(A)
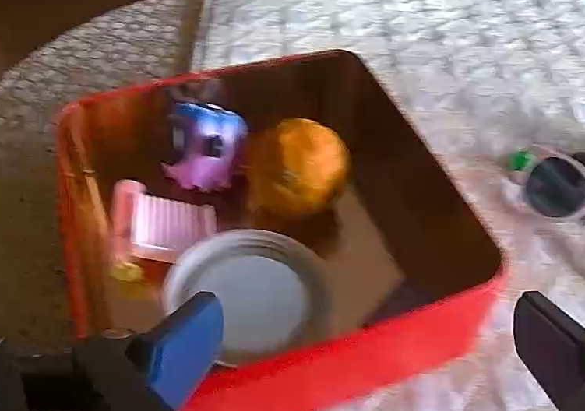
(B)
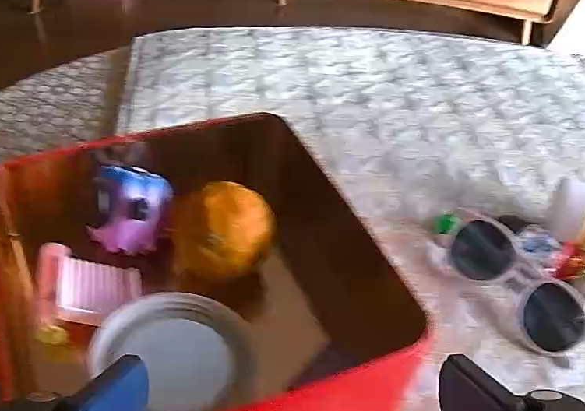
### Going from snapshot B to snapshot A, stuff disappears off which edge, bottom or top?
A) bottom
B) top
B

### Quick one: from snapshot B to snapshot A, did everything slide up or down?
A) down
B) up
B

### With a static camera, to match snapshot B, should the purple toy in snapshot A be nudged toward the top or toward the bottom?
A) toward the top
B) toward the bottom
B

